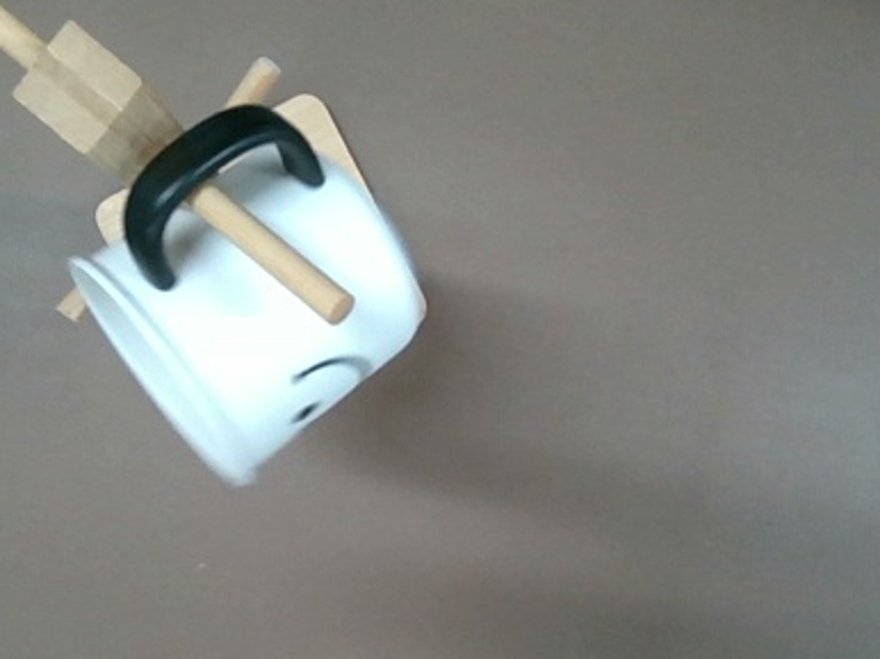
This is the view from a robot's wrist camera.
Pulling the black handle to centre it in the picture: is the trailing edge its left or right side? Left.
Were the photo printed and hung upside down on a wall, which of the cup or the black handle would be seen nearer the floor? The black handle.
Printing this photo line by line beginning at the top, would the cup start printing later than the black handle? Yes.
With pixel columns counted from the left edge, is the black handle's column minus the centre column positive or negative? Negative.
